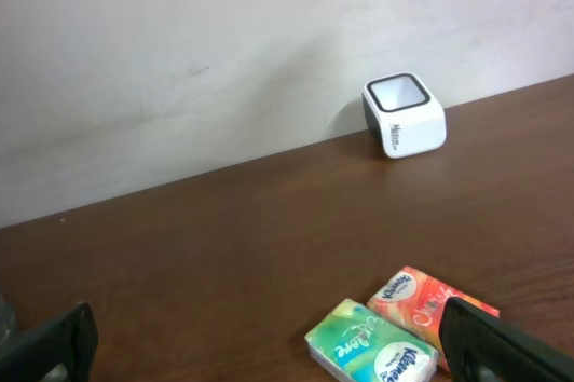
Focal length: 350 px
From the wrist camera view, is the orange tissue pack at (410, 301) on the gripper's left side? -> no
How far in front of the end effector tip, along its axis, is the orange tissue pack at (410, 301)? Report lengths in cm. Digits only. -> 13.1
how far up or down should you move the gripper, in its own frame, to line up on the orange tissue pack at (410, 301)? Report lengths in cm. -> down 11.6
